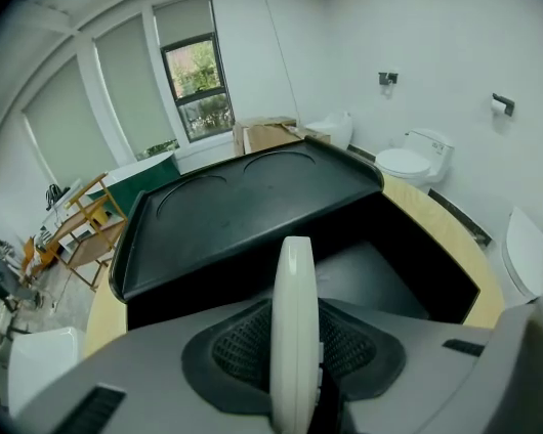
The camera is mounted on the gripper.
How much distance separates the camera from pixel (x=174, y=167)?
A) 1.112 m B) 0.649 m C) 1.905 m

C)

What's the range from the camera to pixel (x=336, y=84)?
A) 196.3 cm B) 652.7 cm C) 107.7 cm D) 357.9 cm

A)

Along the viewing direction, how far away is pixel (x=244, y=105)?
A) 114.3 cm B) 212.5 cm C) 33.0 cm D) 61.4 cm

B)

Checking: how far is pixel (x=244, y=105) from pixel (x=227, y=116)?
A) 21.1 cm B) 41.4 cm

B)

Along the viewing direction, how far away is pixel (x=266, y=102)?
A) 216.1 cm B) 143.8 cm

A)

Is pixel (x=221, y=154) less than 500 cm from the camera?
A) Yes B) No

A)

